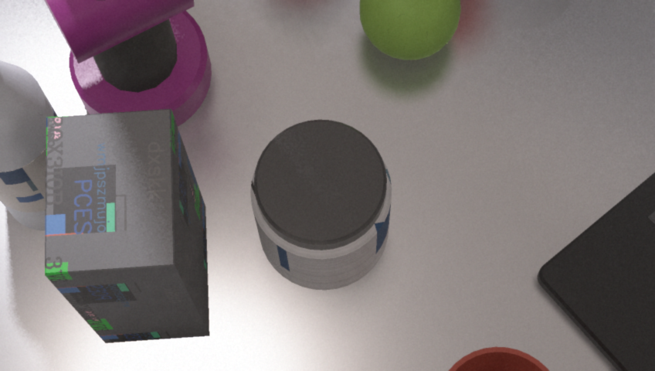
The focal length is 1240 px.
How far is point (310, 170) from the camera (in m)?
0.738
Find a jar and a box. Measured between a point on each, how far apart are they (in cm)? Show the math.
Jar: pixel (321, 204), depth ≈ 73.1 cm
Box: pixel (126, 226), depth ≈ 65.4 cm
Offset in the image plane ≈ 10.3 cm
Depth offset = 73.1 - 65.4 = 7.7 cm
Straight-line distance = √(offset in the image plane² + depth offset²) = √(10.3² + 7.7²) = 12.9 cm
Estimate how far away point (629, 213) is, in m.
0.817
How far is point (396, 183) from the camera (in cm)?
83.9
